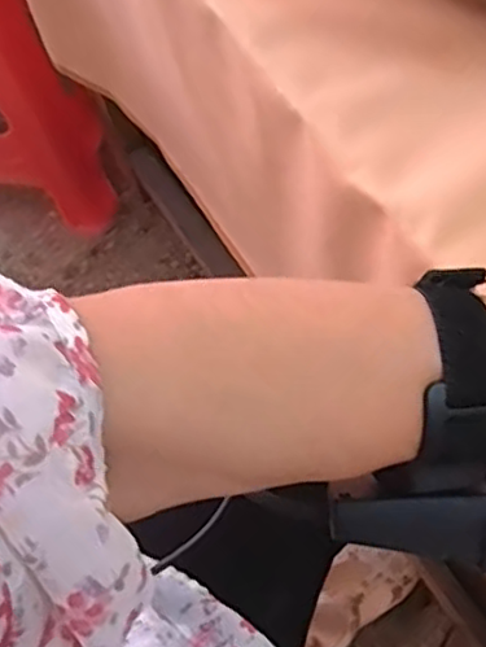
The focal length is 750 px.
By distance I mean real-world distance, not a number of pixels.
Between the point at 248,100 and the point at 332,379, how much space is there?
295 mm

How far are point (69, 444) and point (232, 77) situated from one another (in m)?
0.331

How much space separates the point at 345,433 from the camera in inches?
9.05

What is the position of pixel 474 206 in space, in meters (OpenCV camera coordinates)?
(0.119, -0.060, 0.369)

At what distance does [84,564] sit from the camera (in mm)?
190

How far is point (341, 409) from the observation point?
22.6 centimetres

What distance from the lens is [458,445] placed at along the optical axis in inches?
9.34

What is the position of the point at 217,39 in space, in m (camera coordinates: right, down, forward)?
(-0.014, -0.175, 0.461)

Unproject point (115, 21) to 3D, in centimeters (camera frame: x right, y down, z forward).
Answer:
(-11.1, -27.4, 69.2)

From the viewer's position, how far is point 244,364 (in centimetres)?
21.6

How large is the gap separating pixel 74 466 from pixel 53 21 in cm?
75.8

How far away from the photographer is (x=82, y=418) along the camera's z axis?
0.200m

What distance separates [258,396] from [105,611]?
67 millimetres

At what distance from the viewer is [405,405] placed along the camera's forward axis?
0.756ft

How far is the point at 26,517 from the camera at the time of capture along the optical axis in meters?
0.181

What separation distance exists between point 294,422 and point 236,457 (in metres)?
0.020

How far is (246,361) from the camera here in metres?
0.217

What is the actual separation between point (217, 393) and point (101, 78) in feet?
2.283
